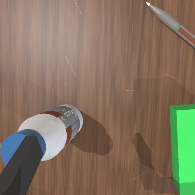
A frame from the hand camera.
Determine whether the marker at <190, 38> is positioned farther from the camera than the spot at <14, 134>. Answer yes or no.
yes
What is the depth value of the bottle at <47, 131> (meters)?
0.173 m or so.
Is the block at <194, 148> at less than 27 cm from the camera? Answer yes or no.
yes
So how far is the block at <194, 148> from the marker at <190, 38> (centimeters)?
Close to 13.0 cm.
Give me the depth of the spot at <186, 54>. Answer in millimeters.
That's 226 mm.
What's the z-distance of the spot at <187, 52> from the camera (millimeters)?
226 mm.
